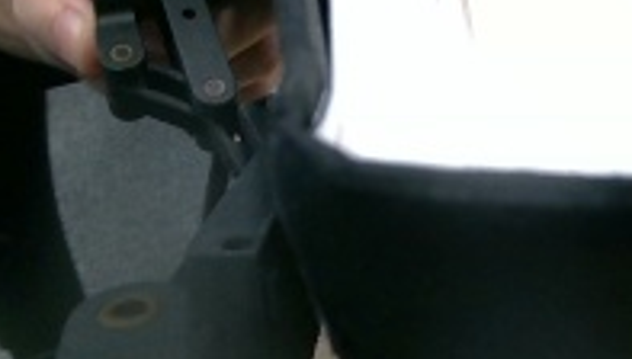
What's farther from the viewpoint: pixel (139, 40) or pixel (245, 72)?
pixel (245, 72)
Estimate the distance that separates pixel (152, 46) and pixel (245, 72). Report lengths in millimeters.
~37 millimeters
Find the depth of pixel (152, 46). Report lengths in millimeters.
~211 millimeters
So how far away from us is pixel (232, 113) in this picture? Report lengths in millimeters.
~186 millimeters
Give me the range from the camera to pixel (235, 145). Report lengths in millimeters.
~190 millimeters
